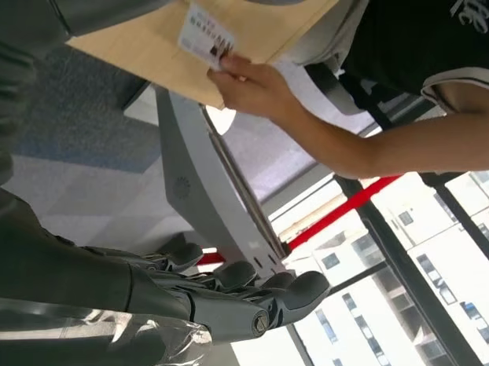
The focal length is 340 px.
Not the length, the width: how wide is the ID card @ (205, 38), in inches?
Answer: 2.2 inches
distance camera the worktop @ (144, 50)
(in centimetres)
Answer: 44.1 centimetres
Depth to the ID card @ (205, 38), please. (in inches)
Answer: 18.4 inches
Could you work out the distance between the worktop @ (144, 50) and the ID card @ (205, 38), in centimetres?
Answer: 8.7 centimetres
